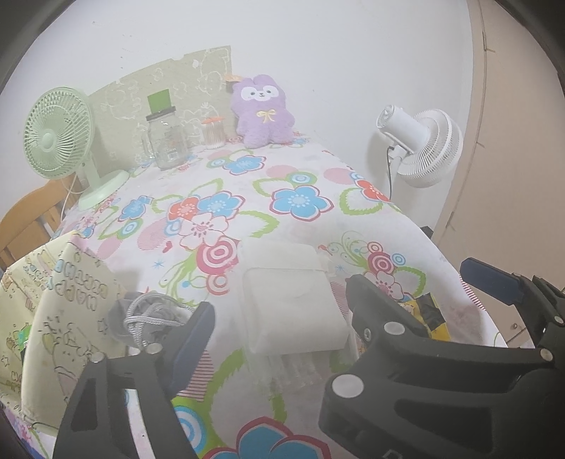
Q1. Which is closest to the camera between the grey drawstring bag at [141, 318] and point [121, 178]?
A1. grey drawstring bag at [141, 318]

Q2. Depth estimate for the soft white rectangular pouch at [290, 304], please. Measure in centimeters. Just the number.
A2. 12.5

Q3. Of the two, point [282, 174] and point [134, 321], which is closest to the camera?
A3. point [134, 321]

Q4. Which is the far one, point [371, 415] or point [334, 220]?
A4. point [334, 220]

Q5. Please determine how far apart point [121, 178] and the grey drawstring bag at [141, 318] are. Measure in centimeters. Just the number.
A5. 49.7

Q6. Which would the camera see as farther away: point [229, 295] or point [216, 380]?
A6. point [229, 295]

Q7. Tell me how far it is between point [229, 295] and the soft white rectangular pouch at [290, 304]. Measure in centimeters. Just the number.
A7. 8.0

